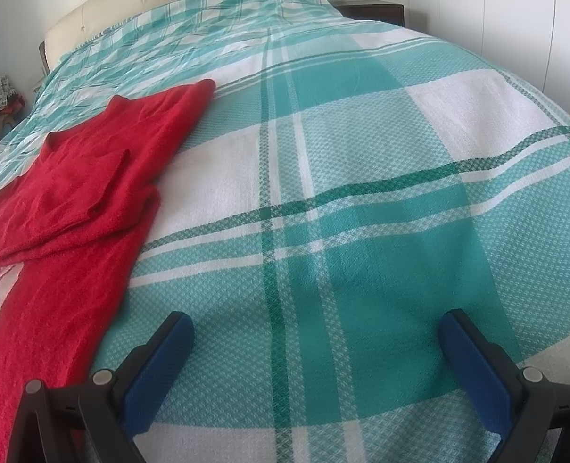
Measured from the camera, the farther of the spot at pixel column 334, row 156 and the spot at pixel column 414, row 21 is the spot at pixel column 414, row 21.
The 3D distance between the spot at pixel column 128, row 144 and the spot at pixel column 292, row 441 comes to 237mm.
The spot at pixel column 487, row 450 lies at roughly 59mm from the camera.
The depth of the spot at pixel column 128, row 144 exceeds that of the spot at pixel column 198, row 443 by 130mm.
Of the two, the spot at pixel column 292, row 441 and the spot at pixel column 458, row 139, the one nearest the camera is the spot at pixel column 292, row 441.
